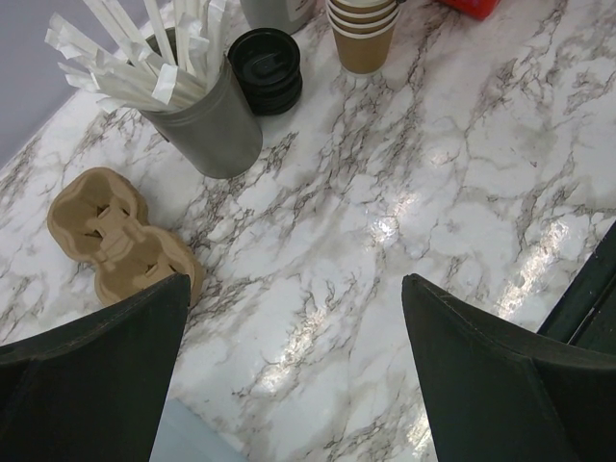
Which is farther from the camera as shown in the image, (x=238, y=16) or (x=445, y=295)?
(x=238, y=16)

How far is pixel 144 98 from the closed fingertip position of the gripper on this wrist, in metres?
0.27

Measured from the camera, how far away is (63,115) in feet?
1.88

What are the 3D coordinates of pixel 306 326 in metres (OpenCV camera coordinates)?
(-0.005, 0.108, 0.447)

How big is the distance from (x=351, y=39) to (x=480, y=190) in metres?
0.24

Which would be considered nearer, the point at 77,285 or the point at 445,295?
the point at 445,295

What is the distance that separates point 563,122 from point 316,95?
1.048 ft

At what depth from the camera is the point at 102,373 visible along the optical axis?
3.48 inches

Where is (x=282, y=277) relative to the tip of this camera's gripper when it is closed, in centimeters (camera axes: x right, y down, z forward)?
(-2.8, 3.3, 31.7)

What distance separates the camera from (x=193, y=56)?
32.0cm

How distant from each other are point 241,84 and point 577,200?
429mm

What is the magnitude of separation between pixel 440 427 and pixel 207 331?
0.39m

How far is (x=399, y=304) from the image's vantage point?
44.0 cm

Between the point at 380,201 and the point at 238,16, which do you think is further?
the point at 238,16

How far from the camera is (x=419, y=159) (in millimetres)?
482

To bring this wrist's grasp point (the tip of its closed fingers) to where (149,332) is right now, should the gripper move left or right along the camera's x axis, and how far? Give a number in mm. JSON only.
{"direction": "left", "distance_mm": 42}

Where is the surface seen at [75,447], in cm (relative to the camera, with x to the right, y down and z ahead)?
(-5.0, 4.5, 7.9)

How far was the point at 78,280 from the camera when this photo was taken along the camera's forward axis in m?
0.50

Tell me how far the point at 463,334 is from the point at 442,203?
397mm

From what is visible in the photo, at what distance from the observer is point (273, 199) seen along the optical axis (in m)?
0.49

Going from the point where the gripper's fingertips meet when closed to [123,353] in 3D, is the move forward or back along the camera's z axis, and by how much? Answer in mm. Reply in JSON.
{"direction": "back", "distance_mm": 51}

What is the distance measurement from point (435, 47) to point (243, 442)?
22.16 inches

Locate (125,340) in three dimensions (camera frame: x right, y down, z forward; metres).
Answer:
(-0.049, 0.028, 0.099)

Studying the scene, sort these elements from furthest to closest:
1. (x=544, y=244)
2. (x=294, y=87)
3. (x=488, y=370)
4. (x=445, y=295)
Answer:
(x=294, y=87)
(x=544, y=244)
(x=445, y=295)
(x=488, y=370)

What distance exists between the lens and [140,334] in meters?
0.11

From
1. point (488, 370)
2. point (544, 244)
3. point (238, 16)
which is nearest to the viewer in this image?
point (488, 370)

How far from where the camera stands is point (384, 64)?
20.59 inches
